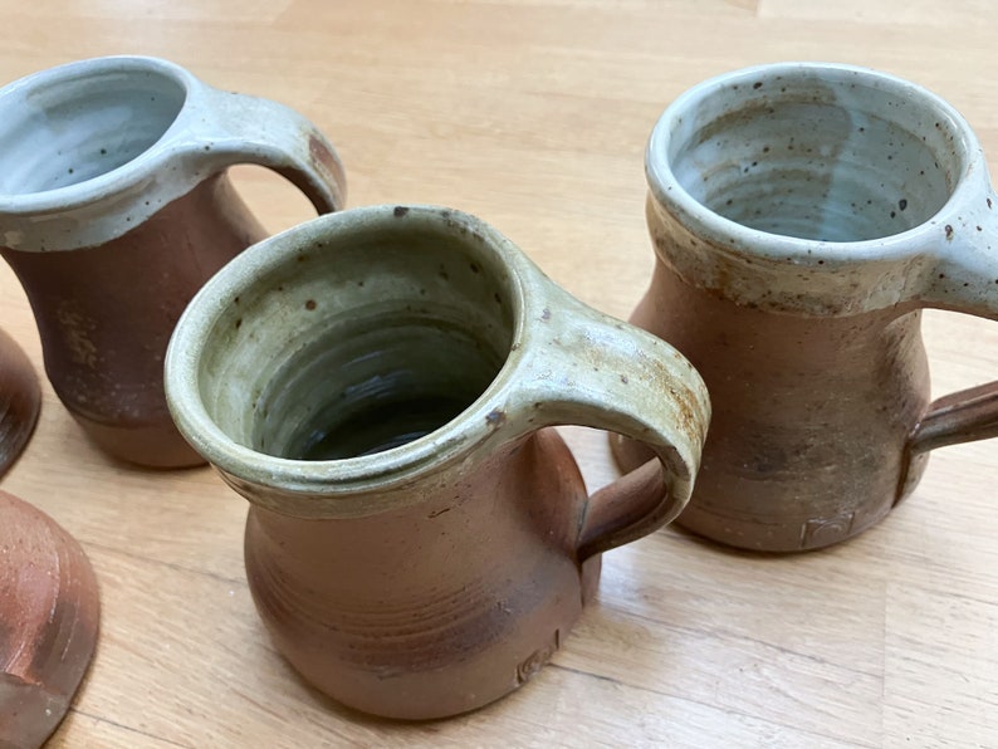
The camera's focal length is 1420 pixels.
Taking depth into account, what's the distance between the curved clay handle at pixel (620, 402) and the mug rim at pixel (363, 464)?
~5.8 centimeters
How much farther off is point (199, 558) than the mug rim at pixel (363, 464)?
~12.2 centimeters
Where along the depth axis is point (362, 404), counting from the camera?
~40.0 centimeters
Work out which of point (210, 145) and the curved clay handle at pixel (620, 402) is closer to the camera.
The curved clay handle at pixel (620, 402)
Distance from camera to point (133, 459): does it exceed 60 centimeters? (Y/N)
N
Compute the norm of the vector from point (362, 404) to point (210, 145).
~8.3 centimeters
